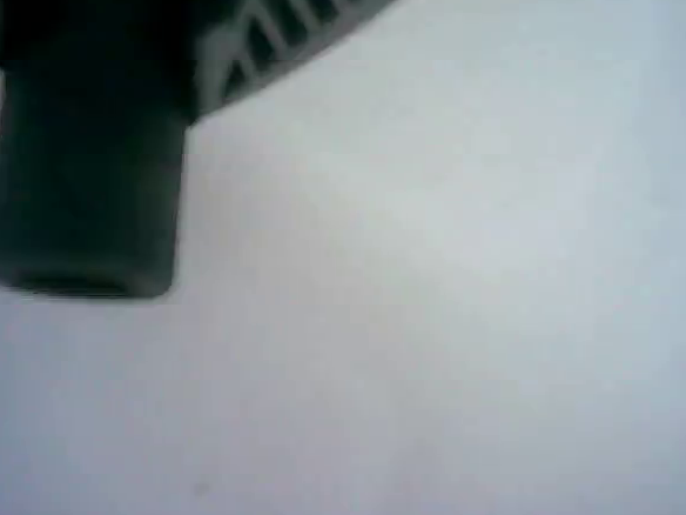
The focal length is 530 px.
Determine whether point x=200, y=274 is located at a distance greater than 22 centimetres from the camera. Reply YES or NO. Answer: NO
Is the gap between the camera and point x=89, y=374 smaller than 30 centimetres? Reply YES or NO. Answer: YES
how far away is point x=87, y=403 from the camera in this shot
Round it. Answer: around 16 centimetres
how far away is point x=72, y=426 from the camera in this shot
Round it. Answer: around 17 centimetres
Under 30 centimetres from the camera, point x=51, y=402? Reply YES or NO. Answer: YES
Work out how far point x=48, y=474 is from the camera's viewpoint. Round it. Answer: around 17 centimetres
